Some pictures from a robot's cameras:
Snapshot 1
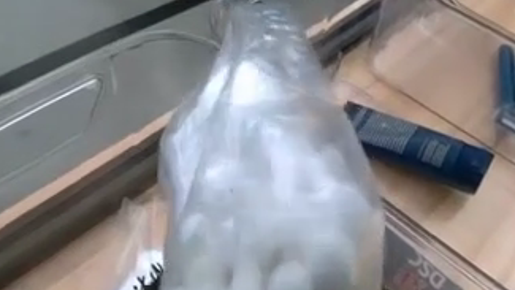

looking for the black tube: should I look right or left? right
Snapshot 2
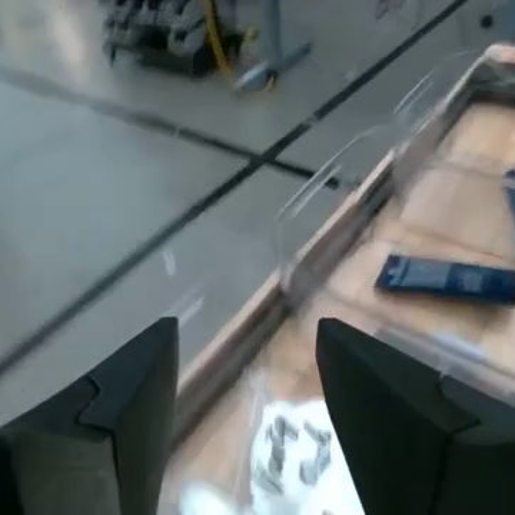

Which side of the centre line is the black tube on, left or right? right
